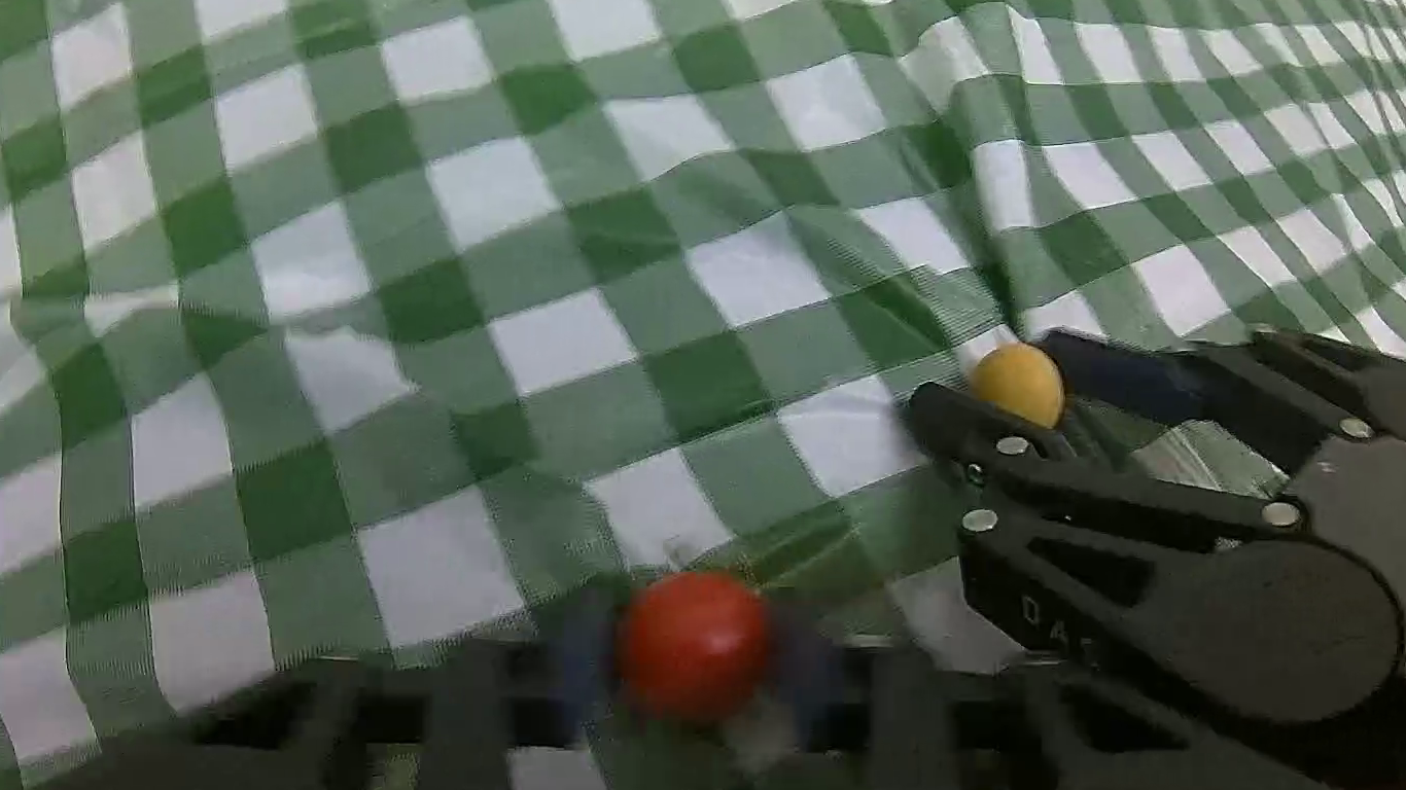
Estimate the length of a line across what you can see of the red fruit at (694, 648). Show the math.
Actual size ≈ 2.9 cm
Endpoints: (694, 572), (694, 723)
Size in the image = 723 - 572 = 151 px
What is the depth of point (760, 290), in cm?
22.1
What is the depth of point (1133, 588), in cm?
11.6
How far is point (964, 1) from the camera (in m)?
0.264
